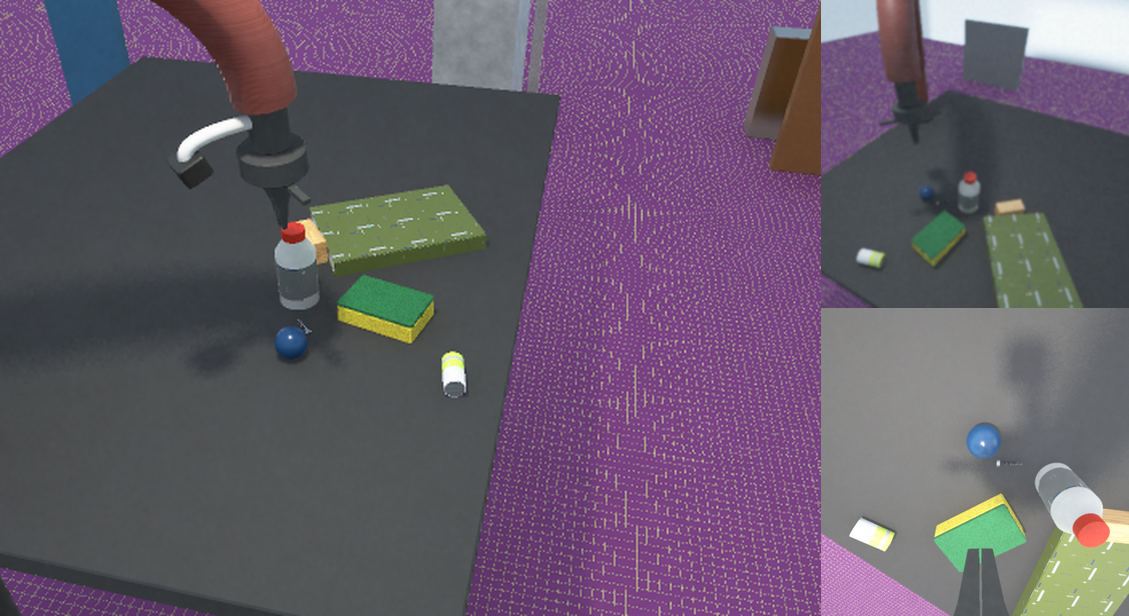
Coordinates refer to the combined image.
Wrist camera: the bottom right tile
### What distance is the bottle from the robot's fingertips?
5.9 inches

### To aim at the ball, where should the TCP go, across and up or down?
Right 0.2 inches and up 0.6 inches

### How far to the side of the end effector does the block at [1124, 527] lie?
Right 7.6 inches

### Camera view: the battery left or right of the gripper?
Left

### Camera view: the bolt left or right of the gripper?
Right

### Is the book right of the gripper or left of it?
Right

